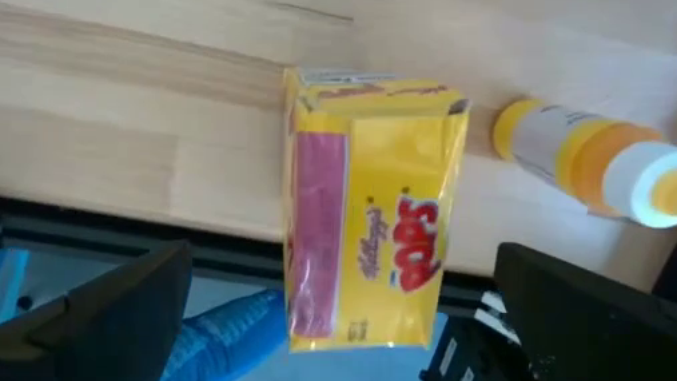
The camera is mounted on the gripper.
remaining stroke from fingertips to the bottle at (605, 158): 5.1cm
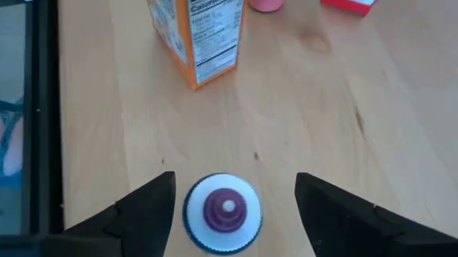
remaining stroke from fingertips to the orange box at (198, 22): 6.3cm
